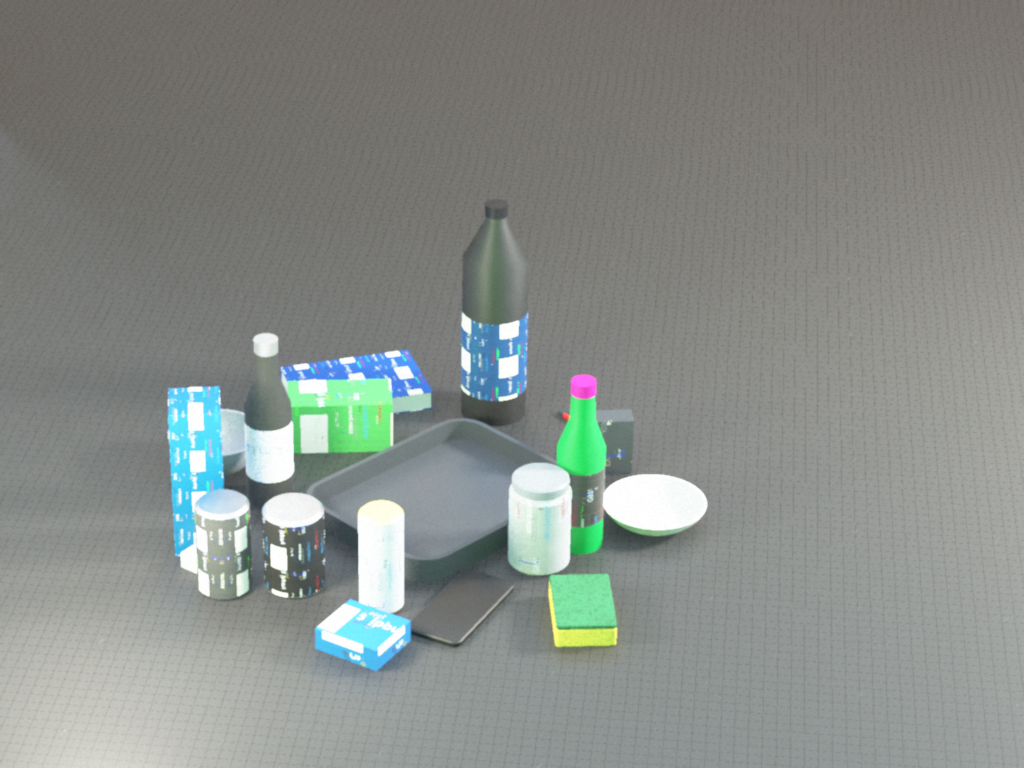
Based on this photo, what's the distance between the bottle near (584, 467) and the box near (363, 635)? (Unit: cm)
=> Approximately 36 centimeters
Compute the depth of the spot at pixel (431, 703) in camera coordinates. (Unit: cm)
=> Approximately 307 centimeters
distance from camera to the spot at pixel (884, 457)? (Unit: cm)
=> Approximately 357 centimeters
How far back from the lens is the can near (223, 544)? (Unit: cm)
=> Approximately 321 centimeters
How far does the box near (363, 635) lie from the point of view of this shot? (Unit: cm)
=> Approximately 314 centimeters
